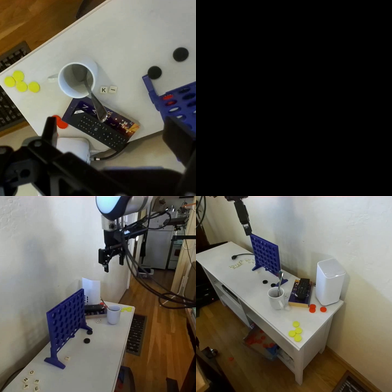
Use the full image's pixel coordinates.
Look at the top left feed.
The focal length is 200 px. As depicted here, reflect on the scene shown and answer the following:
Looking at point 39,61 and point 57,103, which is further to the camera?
point 57,103

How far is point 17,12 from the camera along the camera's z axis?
104.0 centimetres

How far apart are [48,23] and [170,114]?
34.25 inches

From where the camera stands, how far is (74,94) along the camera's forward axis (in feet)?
1.46

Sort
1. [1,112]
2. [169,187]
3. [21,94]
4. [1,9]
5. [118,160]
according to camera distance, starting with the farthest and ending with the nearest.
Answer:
[1,112]
[1,9]
[118,160]
[21,94]
[169,187]

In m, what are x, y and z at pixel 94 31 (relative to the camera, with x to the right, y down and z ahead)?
(-0.009, -0.154, 0.468)

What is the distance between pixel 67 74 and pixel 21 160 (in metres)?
0.36

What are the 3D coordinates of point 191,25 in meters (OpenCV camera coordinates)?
(0.195, -0.154, 0.452)

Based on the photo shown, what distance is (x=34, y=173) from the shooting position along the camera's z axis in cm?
11.1

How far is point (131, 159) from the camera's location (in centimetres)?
60.1

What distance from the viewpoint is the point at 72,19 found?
3.391ft

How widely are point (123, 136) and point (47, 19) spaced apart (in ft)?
2.64

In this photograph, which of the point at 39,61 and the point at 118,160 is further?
the point at 118,160

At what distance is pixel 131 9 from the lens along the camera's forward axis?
0.44m

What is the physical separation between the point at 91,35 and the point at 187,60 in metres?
0.23

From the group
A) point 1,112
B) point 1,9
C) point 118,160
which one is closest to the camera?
point 118,160

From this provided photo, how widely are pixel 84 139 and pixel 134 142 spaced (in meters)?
0.17

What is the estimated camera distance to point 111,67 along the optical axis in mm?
503

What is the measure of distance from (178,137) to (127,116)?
411 millimetres

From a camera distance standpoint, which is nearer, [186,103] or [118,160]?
[186,103]

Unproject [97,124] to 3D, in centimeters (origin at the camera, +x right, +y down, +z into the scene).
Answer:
(-0.3, 6.9, 52.1)

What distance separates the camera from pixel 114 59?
49.3cm

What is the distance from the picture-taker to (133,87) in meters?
0.52
